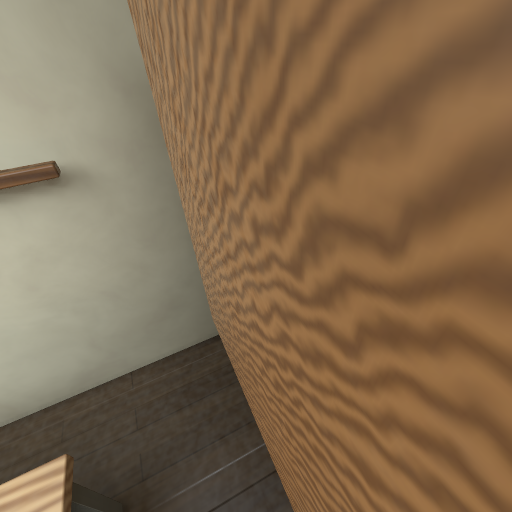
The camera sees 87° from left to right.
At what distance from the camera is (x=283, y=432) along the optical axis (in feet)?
1.873

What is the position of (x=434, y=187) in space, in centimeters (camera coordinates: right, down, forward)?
(6.8, -2.6, 10.2)

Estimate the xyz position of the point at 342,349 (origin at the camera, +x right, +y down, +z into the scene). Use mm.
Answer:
(68, 74, 211)

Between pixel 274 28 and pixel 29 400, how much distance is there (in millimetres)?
2398

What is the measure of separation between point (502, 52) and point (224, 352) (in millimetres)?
2166

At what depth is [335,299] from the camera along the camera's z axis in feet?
0.645

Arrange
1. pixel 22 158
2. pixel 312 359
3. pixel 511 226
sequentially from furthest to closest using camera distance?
pixel 22 158
pixel 312 359
pixel 511 226

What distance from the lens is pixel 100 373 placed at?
1.860 metres

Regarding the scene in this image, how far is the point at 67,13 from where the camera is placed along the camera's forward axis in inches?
34.04

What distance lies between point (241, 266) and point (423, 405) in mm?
319

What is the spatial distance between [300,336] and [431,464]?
5.80 inches

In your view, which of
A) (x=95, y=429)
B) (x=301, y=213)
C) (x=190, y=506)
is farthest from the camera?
(x=95, y=429)

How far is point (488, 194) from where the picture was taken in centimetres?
8.7

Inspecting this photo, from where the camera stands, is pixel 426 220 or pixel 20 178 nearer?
pixel 426 220

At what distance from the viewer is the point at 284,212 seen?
0.748 ft

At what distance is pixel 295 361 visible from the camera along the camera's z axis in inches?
13.14

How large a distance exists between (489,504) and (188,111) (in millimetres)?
512

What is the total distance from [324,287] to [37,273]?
1551mm

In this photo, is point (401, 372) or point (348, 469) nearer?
point (401, 372)

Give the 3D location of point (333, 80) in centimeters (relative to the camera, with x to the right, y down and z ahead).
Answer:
(3.8, -8.6, 13.2)

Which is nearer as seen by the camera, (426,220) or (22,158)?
(426,220)

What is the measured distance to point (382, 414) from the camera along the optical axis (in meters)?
0.188

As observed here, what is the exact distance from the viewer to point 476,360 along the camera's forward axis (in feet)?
0.359
